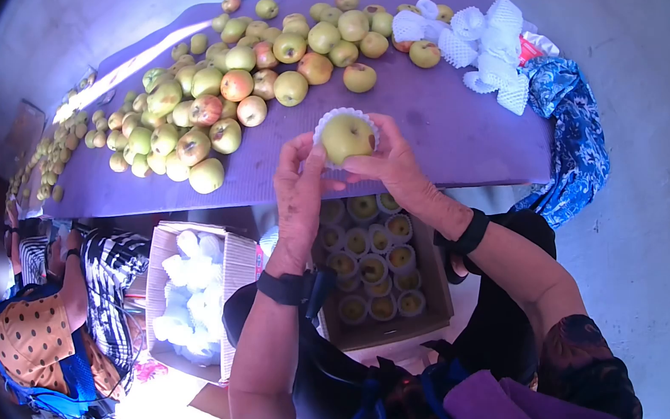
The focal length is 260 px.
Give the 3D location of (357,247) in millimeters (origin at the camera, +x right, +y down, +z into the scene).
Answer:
(62, 107, 729)

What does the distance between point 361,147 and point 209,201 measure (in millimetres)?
306

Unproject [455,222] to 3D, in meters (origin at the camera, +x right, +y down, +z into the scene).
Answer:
(0.141, 0.016, 0.283)

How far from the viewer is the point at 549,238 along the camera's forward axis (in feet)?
0.995

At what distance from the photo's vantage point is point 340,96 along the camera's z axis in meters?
0.476

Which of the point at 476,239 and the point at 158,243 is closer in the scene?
the point at 476,239

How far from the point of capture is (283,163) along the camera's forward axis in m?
0.312

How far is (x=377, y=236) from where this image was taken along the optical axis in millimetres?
713

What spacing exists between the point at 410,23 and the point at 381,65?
0.369 ft

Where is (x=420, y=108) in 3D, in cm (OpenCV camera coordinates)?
(15.8, -19.0, 44.4)

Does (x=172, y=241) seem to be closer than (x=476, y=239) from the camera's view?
No

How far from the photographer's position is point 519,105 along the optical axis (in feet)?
1.283

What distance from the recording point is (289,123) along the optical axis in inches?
18.64

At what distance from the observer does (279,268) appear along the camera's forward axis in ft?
0.935

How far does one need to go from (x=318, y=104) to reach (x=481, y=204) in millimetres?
649

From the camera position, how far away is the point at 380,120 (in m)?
0.319

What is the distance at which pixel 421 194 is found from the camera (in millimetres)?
290

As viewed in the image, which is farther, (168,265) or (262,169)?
(168,265)

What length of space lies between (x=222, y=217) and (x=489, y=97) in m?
0.841

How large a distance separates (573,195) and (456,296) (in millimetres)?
486

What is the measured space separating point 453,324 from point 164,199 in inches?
33.48

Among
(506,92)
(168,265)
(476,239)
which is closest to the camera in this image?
(476,239)

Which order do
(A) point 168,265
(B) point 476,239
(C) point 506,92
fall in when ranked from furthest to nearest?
(A) point 168,265 → (C) point 506,92 → (B) point 476,239
